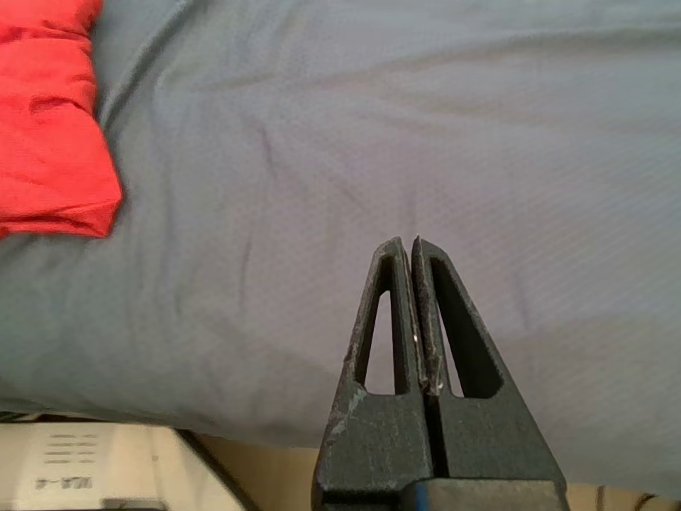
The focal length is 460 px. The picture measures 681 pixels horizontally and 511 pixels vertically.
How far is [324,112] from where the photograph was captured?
1.156 feet

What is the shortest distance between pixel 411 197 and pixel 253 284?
0.399 ft

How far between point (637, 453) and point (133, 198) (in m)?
0.365

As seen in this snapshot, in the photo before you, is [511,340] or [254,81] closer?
[511,340]

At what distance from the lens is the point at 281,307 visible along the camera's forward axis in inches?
11.65

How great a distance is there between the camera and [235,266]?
1.004 feet

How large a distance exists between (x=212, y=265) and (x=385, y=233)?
0.382 ft

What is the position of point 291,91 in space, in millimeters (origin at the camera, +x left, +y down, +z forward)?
(38, -130, 365)

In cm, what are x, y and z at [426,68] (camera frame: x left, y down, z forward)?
(-6.9, -14.9, 35.8)

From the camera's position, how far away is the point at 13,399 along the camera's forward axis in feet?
1.091

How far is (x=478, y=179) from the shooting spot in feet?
1.042

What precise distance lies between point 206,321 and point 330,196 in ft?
0.382

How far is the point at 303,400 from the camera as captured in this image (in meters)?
0.285

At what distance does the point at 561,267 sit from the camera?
28.6cm

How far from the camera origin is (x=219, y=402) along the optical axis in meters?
0.293

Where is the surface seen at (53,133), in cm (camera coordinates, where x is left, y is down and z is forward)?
(20.8, -8.9, 34.4)

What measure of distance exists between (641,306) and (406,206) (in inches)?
6.41

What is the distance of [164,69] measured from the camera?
1.303 feet

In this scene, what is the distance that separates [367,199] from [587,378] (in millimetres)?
179
